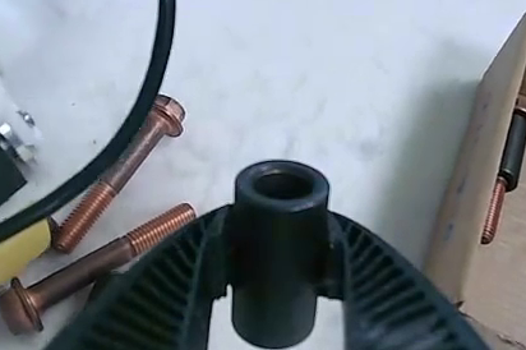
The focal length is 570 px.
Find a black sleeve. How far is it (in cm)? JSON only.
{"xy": [281, 272], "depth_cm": 12.1}
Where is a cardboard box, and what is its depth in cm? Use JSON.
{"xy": [458, 196], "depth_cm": 24.0}
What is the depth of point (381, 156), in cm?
27.2
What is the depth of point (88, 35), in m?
0.284
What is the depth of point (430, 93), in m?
0.299
